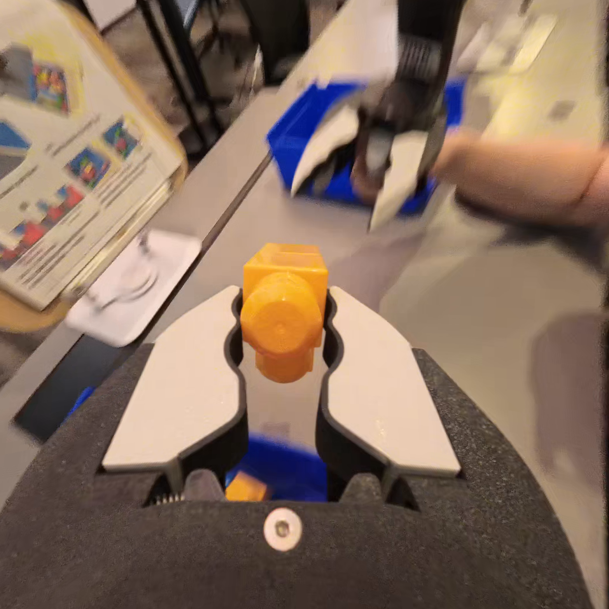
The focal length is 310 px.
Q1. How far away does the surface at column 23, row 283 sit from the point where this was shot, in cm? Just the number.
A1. 33.2

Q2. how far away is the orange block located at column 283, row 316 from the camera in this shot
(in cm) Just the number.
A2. 10.2

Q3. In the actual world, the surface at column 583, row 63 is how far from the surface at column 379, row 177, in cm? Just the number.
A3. 80.5

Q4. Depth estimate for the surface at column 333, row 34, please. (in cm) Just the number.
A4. 106.9

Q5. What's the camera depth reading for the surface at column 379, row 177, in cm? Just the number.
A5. 33.2

